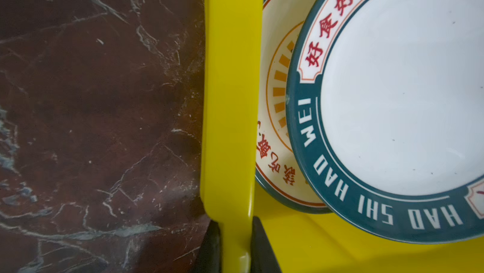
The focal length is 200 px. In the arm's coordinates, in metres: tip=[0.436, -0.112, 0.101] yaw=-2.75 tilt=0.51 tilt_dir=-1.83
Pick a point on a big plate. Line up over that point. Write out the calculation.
Big plate: at (414, 81)
Where the gripper would land: (233, 227)
Error right in the picture ≈ 0.136 m
Error up in the picture ≈ 0.067 m
Picture right, in the arm's axes = (cos(yaw), sin(yaw)) = (cos(-2.75), sin(-2.75)) = (-0.924, -0.382)
Picture up, in the arm's axes = (-sin(yaw), cos(yaw)) = (0.382, -0.924)
Move = error right × picture right + error up × picture up = 0.136 × (-0.924, -0.382) + 0.067 × (0.382, -0.924) = (-0.100, -0.114) m
Goal = tip + move = (0.436, -0.112) + (-0.100, -0.114) = (0.336, -0.226) m
Distance to move = √((-0.100)² + (-0.114)²) = 0.152 m
Already lined up (within 0.02 m)? 0.152 ≥ 0.02, so no
